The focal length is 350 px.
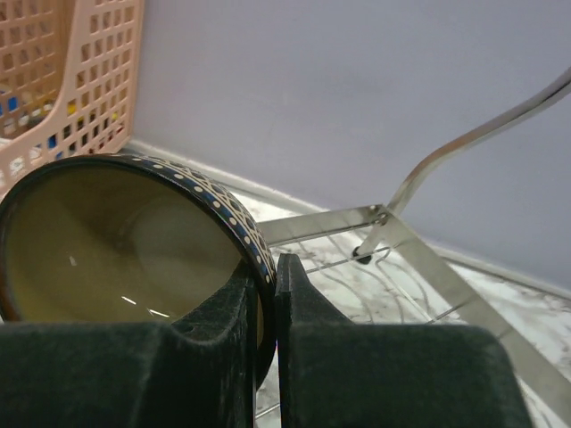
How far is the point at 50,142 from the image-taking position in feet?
0.945

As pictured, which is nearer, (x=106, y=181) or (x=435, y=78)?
(x=106, y=181)

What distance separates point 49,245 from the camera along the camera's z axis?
0.142 metres

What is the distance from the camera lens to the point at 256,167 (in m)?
0.458

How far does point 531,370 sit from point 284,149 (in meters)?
0.329

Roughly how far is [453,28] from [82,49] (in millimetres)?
348

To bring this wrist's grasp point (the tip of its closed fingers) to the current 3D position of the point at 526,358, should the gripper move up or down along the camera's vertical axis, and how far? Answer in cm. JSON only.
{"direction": "down", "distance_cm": 9.2}

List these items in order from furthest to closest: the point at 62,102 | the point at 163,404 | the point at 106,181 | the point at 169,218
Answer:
the point at 62,102
the point at 169,218
the point at 106,181
the point at 163,404

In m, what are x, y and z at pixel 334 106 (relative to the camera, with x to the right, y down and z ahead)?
(0.054, -0.127, 0.407)

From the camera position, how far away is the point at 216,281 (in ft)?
0.544

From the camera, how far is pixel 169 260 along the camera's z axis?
0.544 ft

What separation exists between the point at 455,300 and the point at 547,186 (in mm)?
256

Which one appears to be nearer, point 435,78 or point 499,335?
point 499,335

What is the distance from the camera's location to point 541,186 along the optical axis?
1.477 ft

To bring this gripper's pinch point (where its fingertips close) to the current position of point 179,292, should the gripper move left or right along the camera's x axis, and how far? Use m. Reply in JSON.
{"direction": "left", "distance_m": 0.045}

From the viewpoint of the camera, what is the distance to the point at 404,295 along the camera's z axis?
1.284 feet

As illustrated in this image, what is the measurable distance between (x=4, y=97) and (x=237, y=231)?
353 millimetres

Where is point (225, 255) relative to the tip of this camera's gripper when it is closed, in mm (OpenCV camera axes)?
(-21, 0, 11)

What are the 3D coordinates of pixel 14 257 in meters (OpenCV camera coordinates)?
(-0.105, 0.016, 0.134)

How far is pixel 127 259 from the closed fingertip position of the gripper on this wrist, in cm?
6.9

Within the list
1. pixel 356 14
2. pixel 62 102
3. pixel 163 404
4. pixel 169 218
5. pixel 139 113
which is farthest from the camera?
pixel 139 113

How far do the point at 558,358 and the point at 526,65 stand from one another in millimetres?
330

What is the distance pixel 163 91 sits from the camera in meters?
0.409

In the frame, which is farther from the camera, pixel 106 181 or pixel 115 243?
pixel 115 243

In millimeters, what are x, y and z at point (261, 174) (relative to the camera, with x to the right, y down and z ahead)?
(-33, -54, 463)

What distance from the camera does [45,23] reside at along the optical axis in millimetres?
344

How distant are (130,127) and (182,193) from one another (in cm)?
37.0
